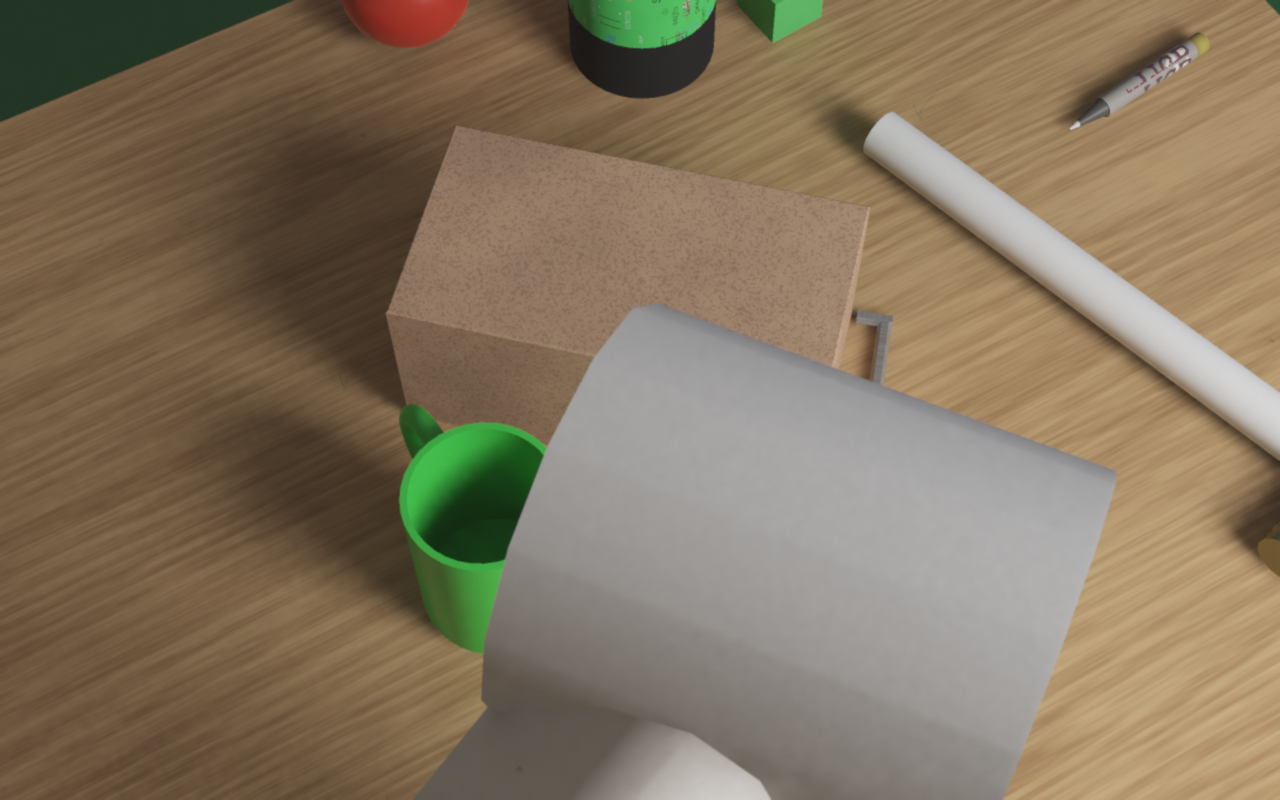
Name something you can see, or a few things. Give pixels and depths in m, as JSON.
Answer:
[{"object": "box", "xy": [594, 253], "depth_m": 0.823}, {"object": "marker", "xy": [1145, 79], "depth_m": 0.972}]

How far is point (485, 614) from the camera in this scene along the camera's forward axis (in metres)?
0.79

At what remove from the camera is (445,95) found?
0.98m

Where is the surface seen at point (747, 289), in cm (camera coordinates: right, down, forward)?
(4.6, -4.7, 81.4)

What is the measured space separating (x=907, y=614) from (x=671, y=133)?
682 mm

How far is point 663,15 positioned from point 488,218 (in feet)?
0.53

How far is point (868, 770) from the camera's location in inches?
12.33

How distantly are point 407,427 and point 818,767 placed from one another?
1.714ft

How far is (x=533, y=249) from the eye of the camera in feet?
2.71

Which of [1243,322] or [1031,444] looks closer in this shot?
[1031,444]

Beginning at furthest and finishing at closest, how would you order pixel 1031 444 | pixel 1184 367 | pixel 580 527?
pixel 1184 367 > pixel 1031 444 > pixel 580 527

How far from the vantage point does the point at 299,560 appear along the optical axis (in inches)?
33.53

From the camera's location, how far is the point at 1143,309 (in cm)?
88.6

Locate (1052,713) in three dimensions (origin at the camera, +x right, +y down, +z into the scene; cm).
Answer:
(17.7, 13.5, 81.5)

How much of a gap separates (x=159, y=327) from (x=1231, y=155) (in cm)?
54.0

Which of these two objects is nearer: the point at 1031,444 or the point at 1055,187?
the point at 1031,444

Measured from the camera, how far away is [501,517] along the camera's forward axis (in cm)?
85.6

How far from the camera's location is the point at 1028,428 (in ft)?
2.90
